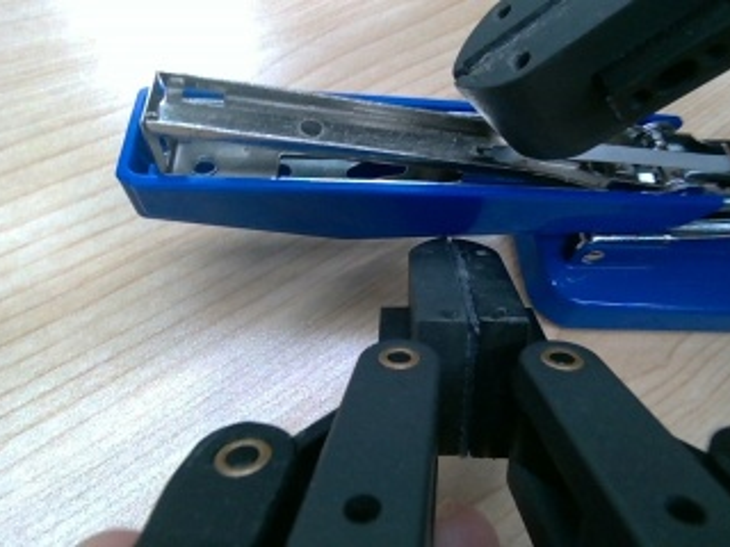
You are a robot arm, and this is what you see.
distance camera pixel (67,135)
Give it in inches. 5.4 inches
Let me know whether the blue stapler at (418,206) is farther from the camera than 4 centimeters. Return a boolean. true
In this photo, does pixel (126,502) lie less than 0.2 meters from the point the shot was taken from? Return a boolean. true
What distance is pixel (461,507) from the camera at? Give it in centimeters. 9.2 centimeters
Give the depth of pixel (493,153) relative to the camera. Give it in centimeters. 8.9 centimeters
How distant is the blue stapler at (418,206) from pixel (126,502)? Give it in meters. 0.075 meters
